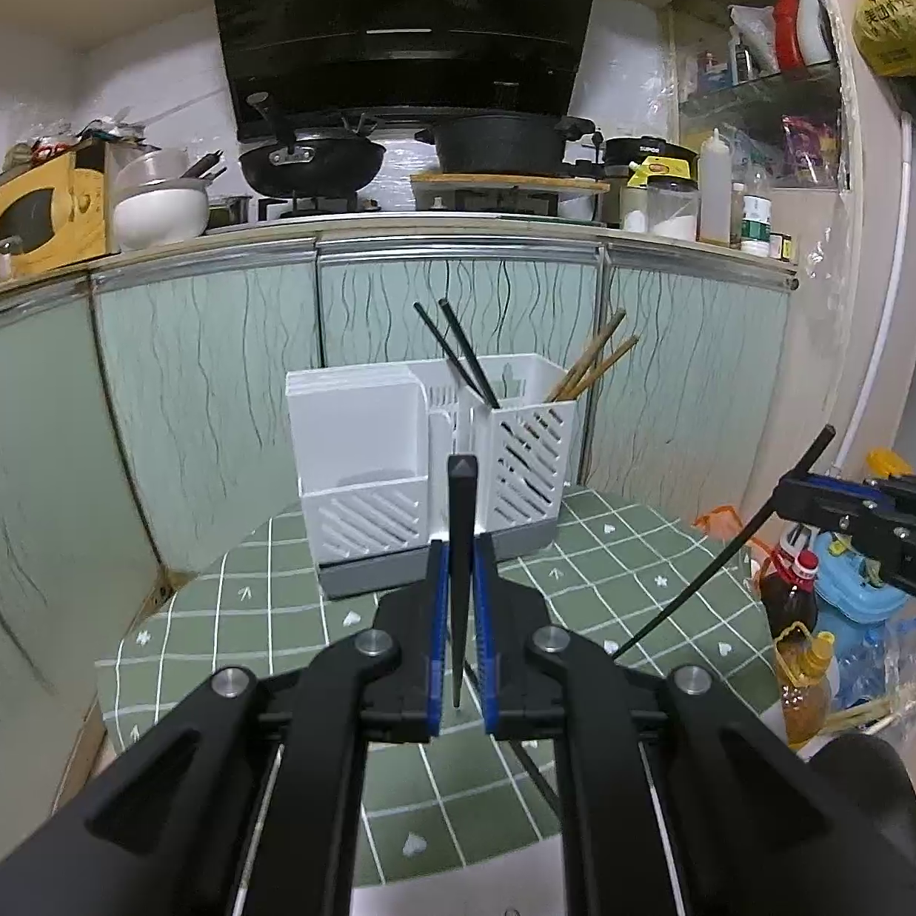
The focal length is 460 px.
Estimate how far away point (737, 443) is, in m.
0.82
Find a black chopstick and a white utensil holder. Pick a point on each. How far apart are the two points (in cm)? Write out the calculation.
Black chopstick: pixel (446, 309), depth ≈ 30.7 cm
White utensil holder: pixel (375, 432), depth ≈ 35.2 cm
Difference in the image plane ≈ 10.1 cm
Depth difference = 35.2 - 30.7 = 4.5 cm
Total distance = √(difference in the image plane² + depth difference²) = √(10.1² + 4.5²) = 11.1 cm
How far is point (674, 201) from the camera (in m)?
0.68
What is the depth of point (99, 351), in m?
0.64
